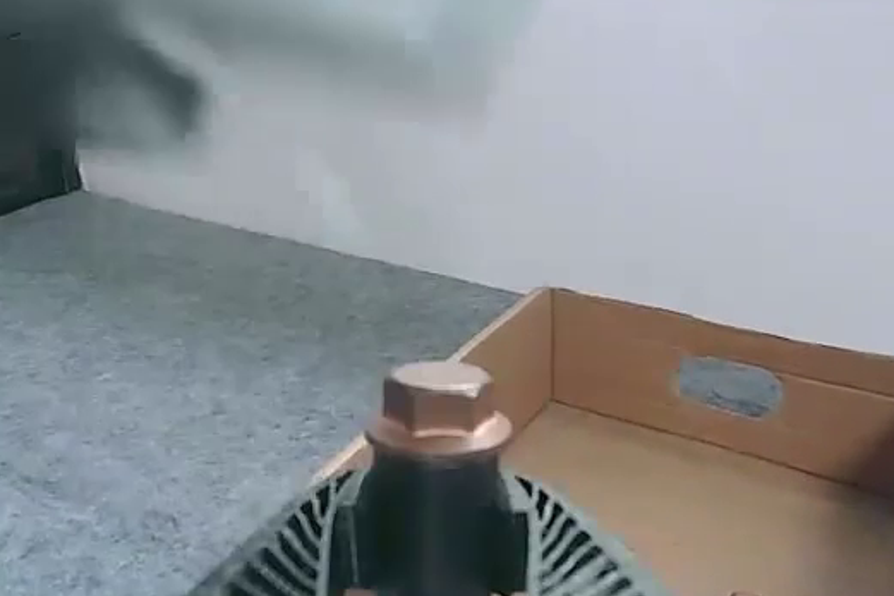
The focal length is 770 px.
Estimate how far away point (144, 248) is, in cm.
59.9
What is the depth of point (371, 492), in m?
0.113
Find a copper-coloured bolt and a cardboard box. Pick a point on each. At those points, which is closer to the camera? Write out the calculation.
Copper-coloured bolt: pixel (440, 411), depth ≈ 10.9 cm
Cardboard box: pixel (841, 500), depth ≈ 32.0 cm
Depths: 10.9 < 32.0
Closer to the camera: copper-coloured bolt
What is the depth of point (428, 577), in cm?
11.4
